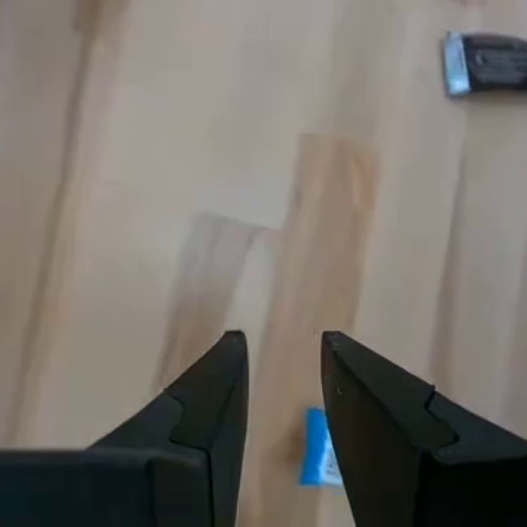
**Question:** gripper-frame offset to the blue-and-white candy (cm)? Answer in a sentence.
**Answer:** The end effector reaches the blue-and-white candy with its fingertips after moving 2.4 centimeters right, 9.4 centimeters down and 7.6 centimeters forward.

